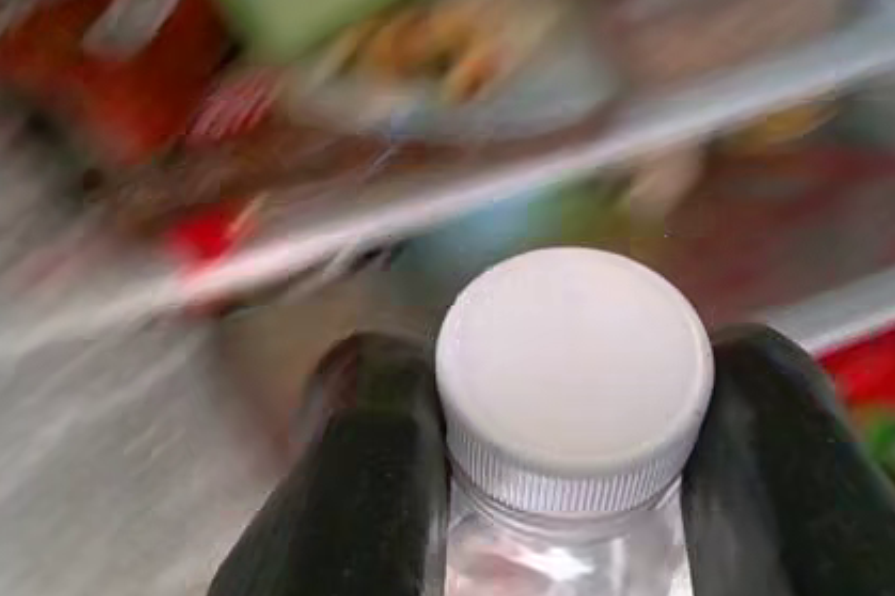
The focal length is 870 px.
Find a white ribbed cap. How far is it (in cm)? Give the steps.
Pixel: (571, 351)
Opposite edges: (438, 382), (710, 382)
Apparent span = 710 - 438 = 272 px
Real span: about 2.7 cm
Distance = focal length * real span / apparent span = 870 * 2.7 / 272 = 8.6 cm
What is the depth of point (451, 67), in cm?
34.9
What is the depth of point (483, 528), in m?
0.097
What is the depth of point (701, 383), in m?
0.086
